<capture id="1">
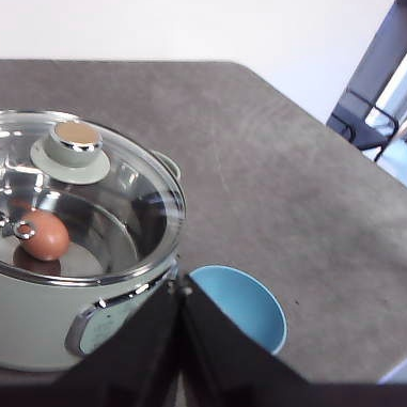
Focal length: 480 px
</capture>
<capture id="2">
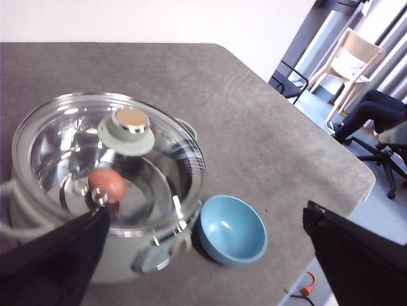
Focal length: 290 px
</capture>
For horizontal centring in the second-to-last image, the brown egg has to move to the right.
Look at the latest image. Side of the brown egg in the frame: left.
